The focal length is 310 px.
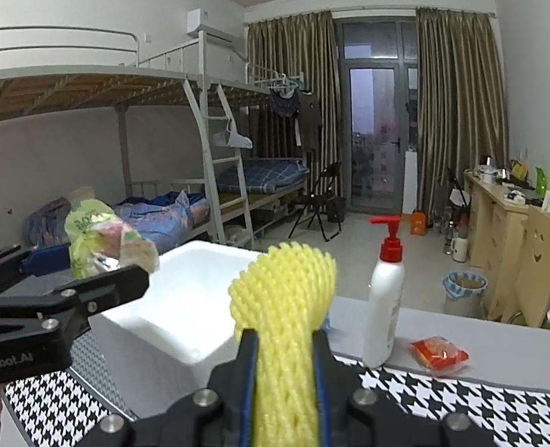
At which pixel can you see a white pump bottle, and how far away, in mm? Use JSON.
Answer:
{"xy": [384, 309], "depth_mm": 344}

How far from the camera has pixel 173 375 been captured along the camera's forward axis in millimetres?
191

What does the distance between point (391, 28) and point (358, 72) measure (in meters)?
0.80

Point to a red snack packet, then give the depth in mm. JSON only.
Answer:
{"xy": [438, 352], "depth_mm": 349}

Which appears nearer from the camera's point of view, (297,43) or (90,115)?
(90,115)

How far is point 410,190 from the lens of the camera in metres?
3.58

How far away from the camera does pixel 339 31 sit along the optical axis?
11.377ft

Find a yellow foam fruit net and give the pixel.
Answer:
(283, 319)

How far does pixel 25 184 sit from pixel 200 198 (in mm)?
1366

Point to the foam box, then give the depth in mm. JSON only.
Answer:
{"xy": [182, 314], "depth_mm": 371}

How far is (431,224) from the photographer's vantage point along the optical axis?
3326 mm

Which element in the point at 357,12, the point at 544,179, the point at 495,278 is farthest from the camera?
the point at 357,12

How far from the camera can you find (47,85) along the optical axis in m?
1.22

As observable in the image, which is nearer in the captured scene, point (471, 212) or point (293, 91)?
point (471, 212)

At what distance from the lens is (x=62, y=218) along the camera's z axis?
1.69 meters

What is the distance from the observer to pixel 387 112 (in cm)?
355.8

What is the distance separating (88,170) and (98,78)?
105.7cm

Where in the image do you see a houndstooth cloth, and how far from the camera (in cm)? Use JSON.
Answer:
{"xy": [485, 410], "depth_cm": 25.9}

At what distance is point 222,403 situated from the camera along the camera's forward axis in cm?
7.2

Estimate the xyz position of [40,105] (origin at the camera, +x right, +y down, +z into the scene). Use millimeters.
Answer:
(-1580, -859, 1546)

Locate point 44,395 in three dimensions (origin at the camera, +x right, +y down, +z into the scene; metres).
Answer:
(-0.338, 0.232, 0.301)

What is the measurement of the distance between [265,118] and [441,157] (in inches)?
92.44
